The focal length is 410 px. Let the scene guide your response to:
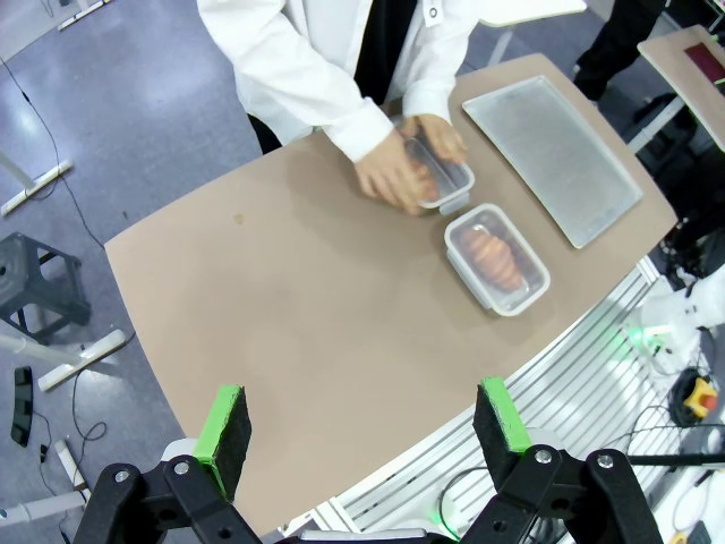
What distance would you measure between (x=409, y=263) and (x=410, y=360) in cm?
17.2

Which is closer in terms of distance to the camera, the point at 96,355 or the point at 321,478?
the point at 321,478

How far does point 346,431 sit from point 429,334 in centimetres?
21.3

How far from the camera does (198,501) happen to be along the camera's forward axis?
8.0 cm

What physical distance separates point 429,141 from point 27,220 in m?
1.97

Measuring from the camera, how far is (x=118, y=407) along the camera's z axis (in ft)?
4.42

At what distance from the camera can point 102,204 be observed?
1.61m

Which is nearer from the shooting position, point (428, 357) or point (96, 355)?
point (428, 357)

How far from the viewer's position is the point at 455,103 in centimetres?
85.9

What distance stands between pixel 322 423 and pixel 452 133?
0.55m

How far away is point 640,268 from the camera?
0.94m

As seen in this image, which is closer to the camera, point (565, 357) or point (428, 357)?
point (428, 357)

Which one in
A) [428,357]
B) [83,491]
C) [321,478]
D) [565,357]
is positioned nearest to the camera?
[321,478]

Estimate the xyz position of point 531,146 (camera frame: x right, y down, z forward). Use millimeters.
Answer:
(382, -296, 842)

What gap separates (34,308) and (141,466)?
2.794 feet

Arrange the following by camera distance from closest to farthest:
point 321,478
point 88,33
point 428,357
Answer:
1. point 321,478
2. point 428,357
3. point 88,33

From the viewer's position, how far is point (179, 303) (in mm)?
662

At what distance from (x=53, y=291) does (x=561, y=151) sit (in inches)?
65.06

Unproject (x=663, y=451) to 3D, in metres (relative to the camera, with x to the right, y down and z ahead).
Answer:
(0.774, 0.446, 0.788)

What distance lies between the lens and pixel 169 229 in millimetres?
701

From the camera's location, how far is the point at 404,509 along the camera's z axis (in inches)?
27.93

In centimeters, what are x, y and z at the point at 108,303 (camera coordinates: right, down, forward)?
(-105.2, 10.3, 147.9)

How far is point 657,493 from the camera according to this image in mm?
764
